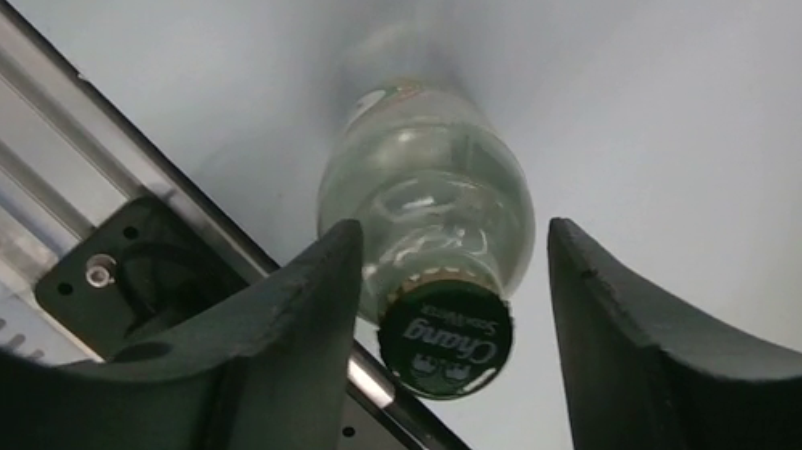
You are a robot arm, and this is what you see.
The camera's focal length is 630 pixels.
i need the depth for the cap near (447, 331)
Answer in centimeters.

12cm

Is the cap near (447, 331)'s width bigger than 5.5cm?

no

